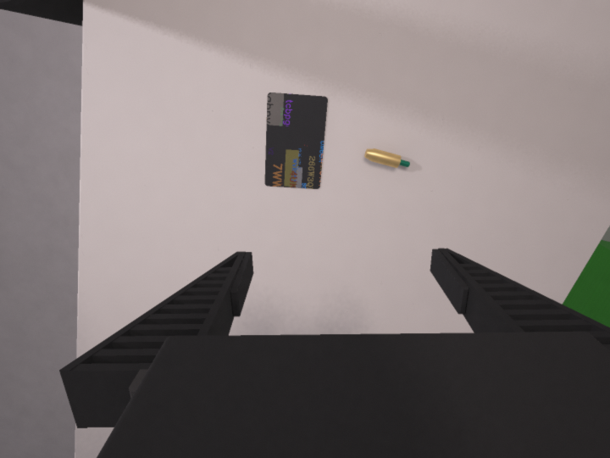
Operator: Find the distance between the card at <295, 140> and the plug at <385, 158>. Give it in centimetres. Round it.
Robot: They're about 9 cm apart.
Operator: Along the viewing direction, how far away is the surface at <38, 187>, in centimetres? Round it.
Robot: Depth: 112 cm.
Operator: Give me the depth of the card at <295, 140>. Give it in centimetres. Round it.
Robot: I'd say 35 cm.
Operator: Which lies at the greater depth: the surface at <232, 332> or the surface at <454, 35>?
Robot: The surface at <232, 332> lies farther out.
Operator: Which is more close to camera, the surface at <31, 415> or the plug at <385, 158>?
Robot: It's the plug at <385, 158>.
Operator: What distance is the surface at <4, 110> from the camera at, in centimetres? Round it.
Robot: Estimated at 104 cm.
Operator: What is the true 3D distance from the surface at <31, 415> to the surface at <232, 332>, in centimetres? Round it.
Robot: roughly 157 cm
